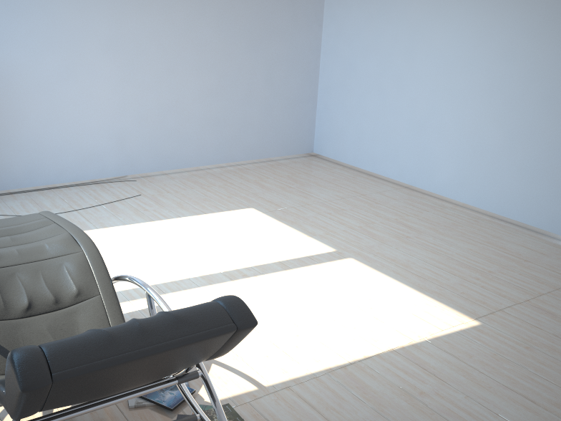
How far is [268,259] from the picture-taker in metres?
4.84

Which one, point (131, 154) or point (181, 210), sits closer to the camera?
point (181, 210)

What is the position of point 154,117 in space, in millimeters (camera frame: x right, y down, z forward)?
(-1343, -992, 6718)

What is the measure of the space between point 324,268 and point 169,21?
3314mm

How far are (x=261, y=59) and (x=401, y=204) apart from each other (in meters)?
2.38

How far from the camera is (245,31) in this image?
7091 millimetres

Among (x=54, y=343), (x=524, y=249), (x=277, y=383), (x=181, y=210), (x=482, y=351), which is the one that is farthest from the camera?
(x=181, y=210)

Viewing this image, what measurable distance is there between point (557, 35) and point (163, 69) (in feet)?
12.2

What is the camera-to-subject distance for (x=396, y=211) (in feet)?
20.2

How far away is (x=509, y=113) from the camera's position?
5859mm

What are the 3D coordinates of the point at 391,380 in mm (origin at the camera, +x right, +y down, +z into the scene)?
(588, 899, 3366)

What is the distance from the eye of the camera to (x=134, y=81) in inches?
255

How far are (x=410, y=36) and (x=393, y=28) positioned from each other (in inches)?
10.4

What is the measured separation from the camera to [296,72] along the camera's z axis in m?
7.67

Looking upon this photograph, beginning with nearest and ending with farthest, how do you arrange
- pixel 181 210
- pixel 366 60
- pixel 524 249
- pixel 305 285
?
pixel 305 285, pixel 524 249, pixel 181 210, pixel 366 60

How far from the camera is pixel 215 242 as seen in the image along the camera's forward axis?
512cm

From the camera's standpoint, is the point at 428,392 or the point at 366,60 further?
the point at 366,60

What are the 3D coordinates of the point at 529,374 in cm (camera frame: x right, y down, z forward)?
(136, 90, 351)

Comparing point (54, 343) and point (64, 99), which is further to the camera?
point (64, 99)

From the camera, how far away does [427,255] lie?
510cm

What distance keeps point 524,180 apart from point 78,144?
4.27m

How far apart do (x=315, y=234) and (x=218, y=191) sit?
146cm

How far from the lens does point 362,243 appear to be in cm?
529
